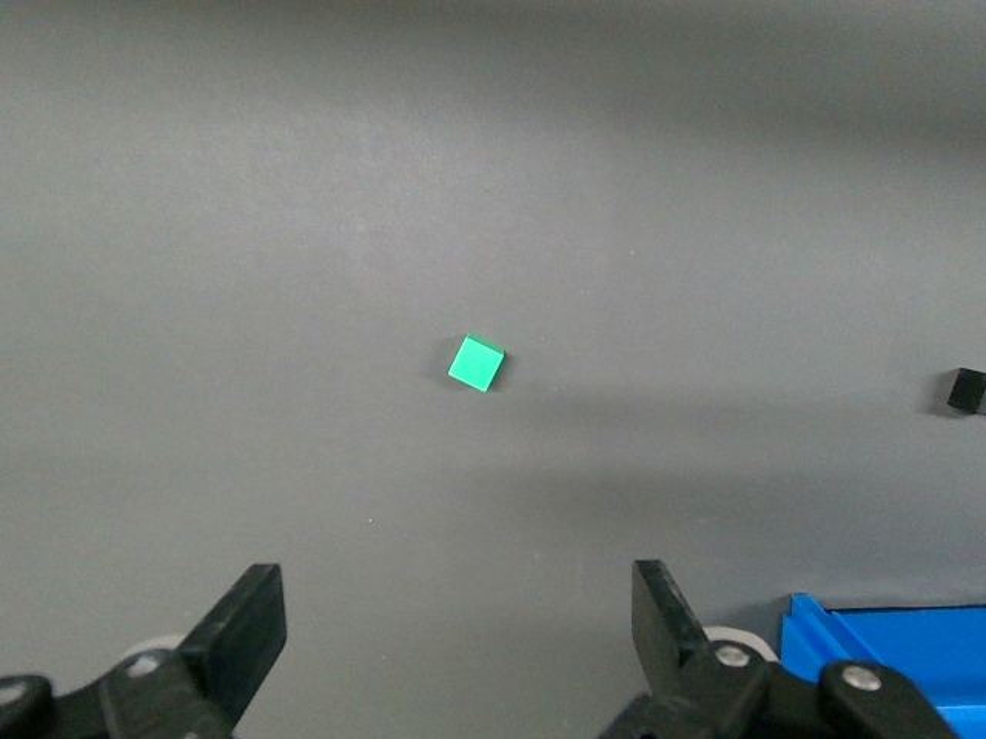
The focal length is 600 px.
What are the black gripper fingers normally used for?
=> They are used for grasping and holding objects.
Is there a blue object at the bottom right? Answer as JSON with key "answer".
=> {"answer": "yes"}
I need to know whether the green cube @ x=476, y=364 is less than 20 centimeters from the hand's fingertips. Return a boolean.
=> False
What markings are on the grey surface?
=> The grey surface is mostly plain, with a few tiny light specks.
